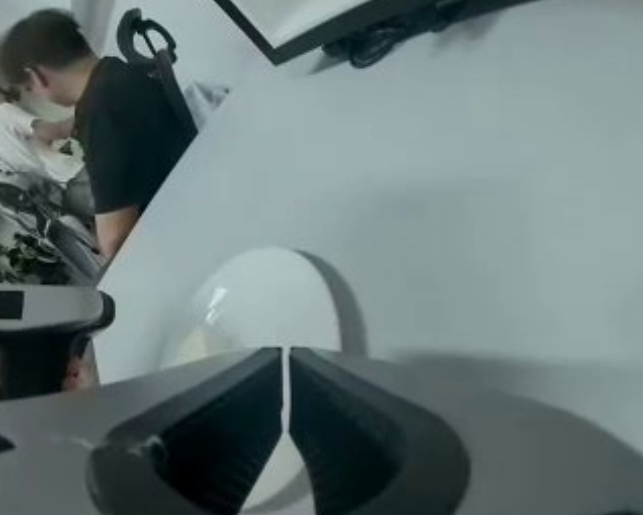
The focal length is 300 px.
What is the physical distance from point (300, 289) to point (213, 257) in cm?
13.3

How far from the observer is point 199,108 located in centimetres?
129.3

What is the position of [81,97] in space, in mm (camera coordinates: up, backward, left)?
(357, -521, 559)

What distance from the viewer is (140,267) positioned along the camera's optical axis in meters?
0.386

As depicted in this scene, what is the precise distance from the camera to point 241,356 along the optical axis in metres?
0.100

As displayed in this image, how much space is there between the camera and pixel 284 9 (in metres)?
0.268

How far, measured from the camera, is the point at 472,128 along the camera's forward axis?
15.8cm

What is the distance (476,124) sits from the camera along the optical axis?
6.19 inches

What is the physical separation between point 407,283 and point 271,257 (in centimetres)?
8.7

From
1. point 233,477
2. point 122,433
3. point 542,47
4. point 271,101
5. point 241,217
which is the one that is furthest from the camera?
point 271,101

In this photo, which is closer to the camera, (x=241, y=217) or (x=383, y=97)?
(x=383, y=97)

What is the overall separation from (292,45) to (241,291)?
0.845 feet

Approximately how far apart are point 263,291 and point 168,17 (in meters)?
1.449

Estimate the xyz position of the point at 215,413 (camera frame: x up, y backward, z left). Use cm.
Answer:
(-4.1, -7.3, 2.6)

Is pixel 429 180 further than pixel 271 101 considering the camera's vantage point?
No

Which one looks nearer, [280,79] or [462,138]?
[462,138]

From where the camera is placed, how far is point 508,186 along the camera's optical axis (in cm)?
13.3

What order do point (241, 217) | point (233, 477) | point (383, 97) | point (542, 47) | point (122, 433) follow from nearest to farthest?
point (122, 433) < point (233, 477) < point (542, 47) < point (383, 97) < point (241, 217)

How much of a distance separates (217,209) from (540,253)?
291mm

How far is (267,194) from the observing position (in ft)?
0.871

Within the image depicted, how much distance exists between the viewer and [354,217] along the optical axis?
0.188 metres

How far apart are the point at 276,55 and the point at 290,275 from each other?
26.6 centimetres

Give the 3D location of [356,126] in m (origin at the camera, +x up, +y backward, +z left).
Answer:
(0.103, -0.228, -0.030)
